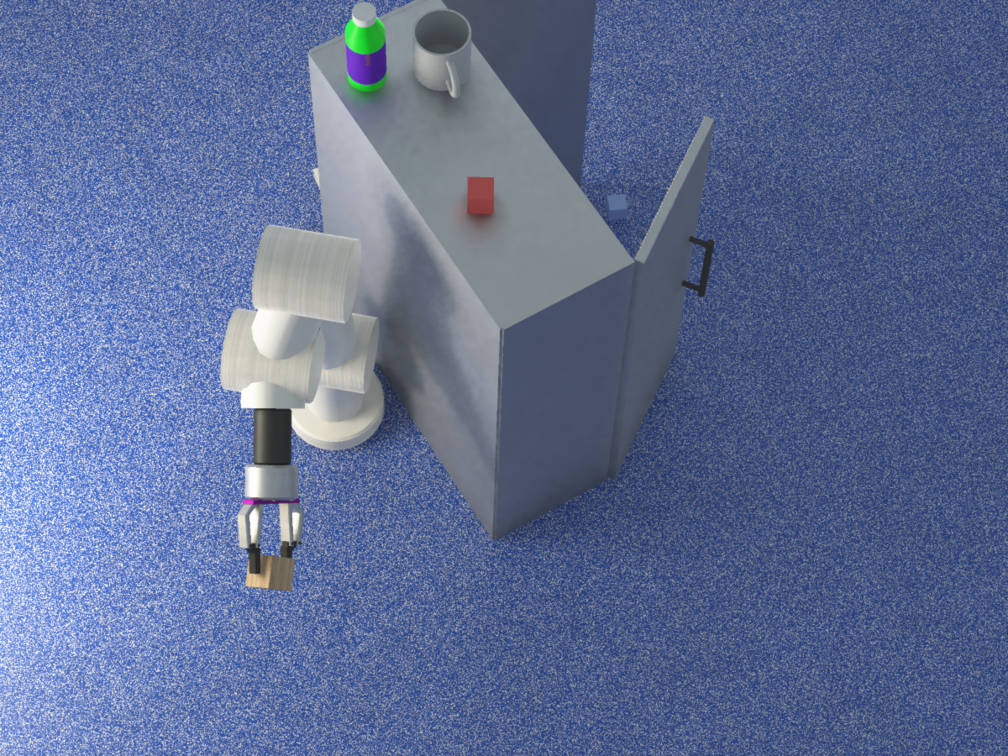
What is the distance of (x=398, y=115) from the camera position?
9.981ft

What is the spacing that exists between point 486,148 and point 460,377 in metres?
0.33

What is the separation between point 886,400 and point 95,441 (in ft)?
3.88

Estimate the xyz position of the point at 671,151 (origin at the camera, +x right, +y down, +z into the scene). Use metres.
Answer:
(0.266, -0.360, 3.762)

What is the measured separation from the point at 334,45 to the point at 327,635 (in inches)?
33.10

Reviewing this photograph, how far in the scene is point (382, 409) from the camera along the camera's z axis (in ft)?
11.48

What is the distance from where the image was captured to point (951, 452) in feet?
11.53

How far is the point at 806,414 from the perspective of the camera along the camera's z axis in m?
3.54

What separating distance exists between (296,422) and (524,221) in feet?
2.17

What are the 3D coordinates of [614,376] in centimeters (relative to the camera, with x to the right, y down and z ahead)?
(14.9, -0.2, 319.2)

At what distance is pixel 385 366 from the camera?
138.62 inches

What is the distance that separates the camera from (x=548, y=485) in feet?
11.06

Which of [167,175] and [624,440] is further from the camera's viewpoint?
[167,175]

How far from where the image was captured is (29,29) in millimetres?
3852

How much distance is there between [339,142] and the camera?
315.4 cm

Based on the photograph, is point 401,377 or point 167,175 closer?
point 401,377
